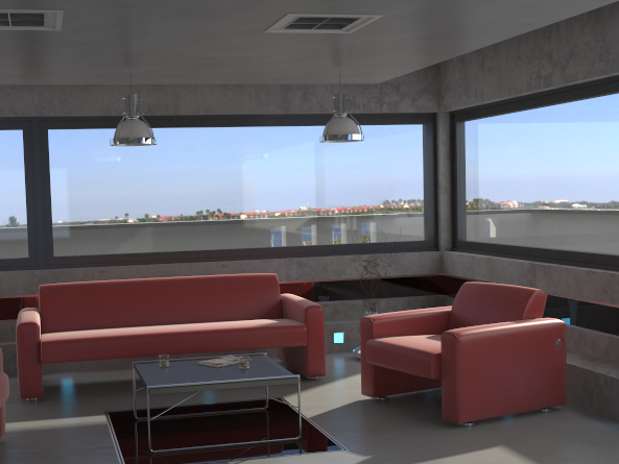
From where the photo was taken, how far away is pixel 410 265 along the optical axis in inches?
394

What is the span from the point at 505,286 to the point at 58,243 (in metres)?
4.44

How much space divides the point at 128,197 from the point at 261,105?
164 cm

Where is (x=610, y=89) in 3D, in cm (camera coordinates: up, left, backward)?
(110, -232, -737)

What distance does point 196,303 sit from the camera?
334 inches

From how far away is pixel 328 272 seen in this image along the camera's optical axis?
32.0ft

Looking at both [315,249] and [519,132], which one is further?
[315,249]

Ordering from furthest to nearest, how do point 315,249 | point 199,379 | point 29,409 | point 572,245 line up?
point 315,249 > point 572,245 > point 29,409 > point 199,379

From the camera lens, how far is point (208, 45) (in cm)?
617

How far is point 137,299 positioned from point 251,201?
1.86 meters

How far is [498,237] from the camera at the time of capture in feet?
30.4

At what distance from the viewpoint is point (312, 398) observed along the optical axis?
736 centimetres

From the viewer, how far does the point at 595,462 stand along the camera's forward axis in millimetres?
5547

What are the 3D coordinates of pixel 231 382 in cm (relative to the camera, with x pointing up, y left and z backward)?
(-98, 51, -599)

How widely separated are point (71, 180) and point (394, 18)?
469 centimetres

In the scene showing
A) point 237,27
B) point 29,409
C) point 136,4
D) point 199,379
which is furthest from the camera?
point 29,409

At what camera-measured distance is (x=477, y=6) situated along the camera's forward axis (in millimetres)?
5228

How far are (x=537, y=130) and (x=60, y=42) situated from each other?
4533mm

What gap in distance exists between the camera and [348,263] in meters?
9.81

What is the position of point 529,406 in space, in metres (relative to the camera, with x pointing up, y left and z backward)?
(-1.24, -1.56, -6.65)

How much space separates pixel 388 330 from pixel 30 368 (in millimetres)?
2892

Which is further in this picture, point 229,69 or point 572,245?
point 572,245

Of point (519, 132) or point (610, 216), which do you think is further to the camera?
point (519, 132)
